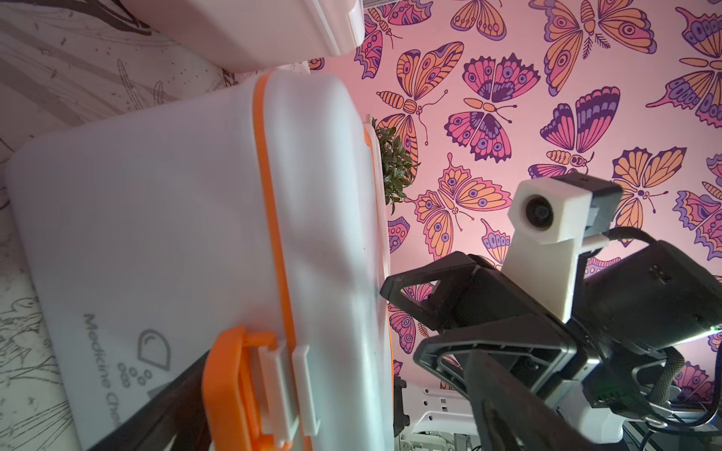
The scene depth at the orange latch at (230, 389) is 7 cm.
Along the camera's viewing axis, the point at (54, 44) is 13 cm out.
The estimated distance from the point at (91, 236) to the orange latch at (230, 389) is 8 cm.
Straight-line distance, the point at (313, 113) to the point at (440, 238): 65 cm.
The straight-line distance between the point at (80, 278) and the point at (634, 43) is 94 cm.
The estimated distance from the point at (107, 175) to the point at (54, 44) is 11 cm.
Of the point at (634, 43) and the point at (80, 278), the one with the larger depth is the point at (634, 43).
Of the point at (440, 238) and the point at (91, 236), the one farther from the camera is the point at (440, 238).
